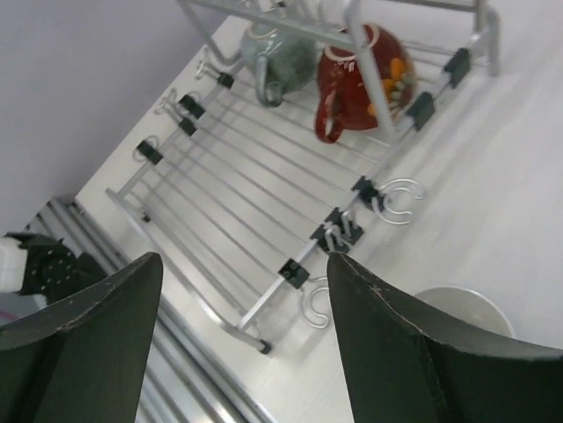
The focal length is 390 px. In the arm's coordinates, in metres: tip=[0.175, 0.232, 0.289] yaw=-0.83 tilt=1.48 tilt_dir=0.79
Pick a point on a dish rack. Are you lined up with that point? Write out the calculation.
Dish rack: at (241, 195)
Where the gripper would land if lowered vertically: (381, 381)
Gap right in the image ≈ -0.144 m
Gap up in the image ≈ 0.248 m
Image right, in the arm's axes = (cos(yaw), sin(yaw)) = (cos(-0.83), sin(-0.83)) = (0.675, -0.738)
Image up, in the arm's axes = (-sin(yaw), cos(yaw)) = (0.738, 0.675)
Move = gap right * image right + gap up * image up = -0.144 * (0.675, -0.738) + 0.248 * (0.738, 0.675) = (0.086, 0.274) m
New position = tip + move = (0.175, 0.232) + (0.086, 0.274) = (0.261, 0.506) m
Length of the move = sqrt(0.086^2 + 0.274^2) = 0.287 m
Lined up (within 0.02 m)? 0.287 >= 0.02, so no
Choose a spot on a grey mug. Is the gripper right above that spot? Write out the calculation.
Grey mug: at (281, 58)
Where the gripper would land if lowered vertically: (381, 381)
Gap right in the image ≈ -0.035 m
Gap up in the image ≈ 0.349 m
Image right, in the arm's axes = (cos(yaw), sin(yaw)) = (cos(-0.83), sin(-0.83)) = (0.675, -0.738)
Image up, in the arm's axes = (-sin(yaw), cos(yaw)) = (0.738, 0.675)
Move = gap right * image right + gap up * image up = -0.035 * (0.675, -0.738) + 0.349 * (0.738, 0.675) = (0.234, 0.261) m
New position = tip + move = (0.175, 0.232) + (0.234, 0.261) = (0.409, 0.493) m
Length of the move = sqrt(0.234^2 + 0.261^2) = 0.351 m
Lined up (within 0.02 m)? 0.351 >= 0.02, so no
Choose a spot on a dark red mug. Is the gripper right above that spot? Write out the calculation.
Dark red mug: at (345, 105)
Where the gripper would land if lowered vertically: (381, 381)
Gap right in the image ≈ 0.026 m, after correcting for the viewing angle (in raw pixels, the point is left of the landing spot)
Gap up in the image ≈ 0.261 m
Image right, in the arm's axes = (cos(yaw), sin(yaw)) = (cos(-0.83), sin(-0.83)) = (0.675, -0.738)
Image up, in the arm's axes = (-sin(yaw), cos(yaw)) = (0.738, 0.675)
Move = gap right * image right + gap up * image up = 0.026 * (0.675, -0.738) + 0.261 * (0.738, 0.675) = (0.210, 0.157) m
New position = tip + move = (0.175, 0.232) + (0.210, 0.157) = (0.385, 0.389) m
Length of the move = sqrt(0.210^2 + 0.157^2) = 0.262 m
Lined up (within 0.02 m)? 0.262 >= 0.02, so no
